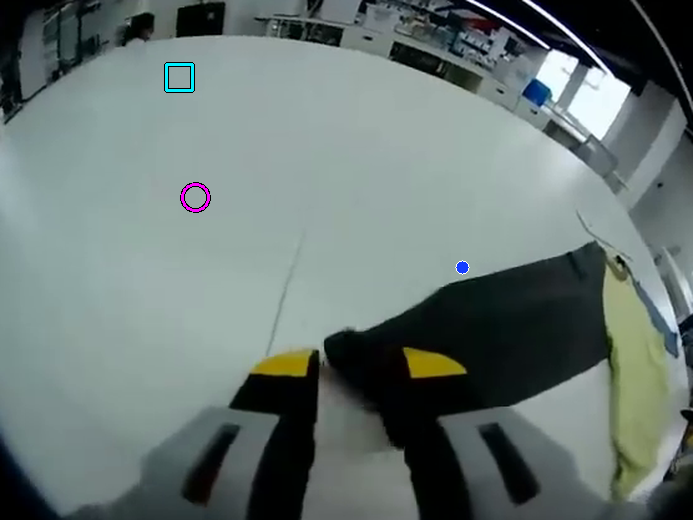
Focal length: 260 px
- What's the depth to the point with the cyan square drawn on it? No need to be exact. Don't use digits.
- Three hundred eleven millimetres.
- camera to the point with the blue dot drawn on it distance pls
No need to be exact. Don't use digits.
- One hundred ninety-six millimetres.
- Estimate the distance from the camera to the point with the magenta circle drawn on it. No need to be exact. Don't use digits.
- One hundred seventy-six millimetres.
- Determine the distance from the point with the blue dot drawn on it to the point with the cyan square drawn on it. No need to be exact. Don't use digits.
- Five hundred twenty-two millimetres.
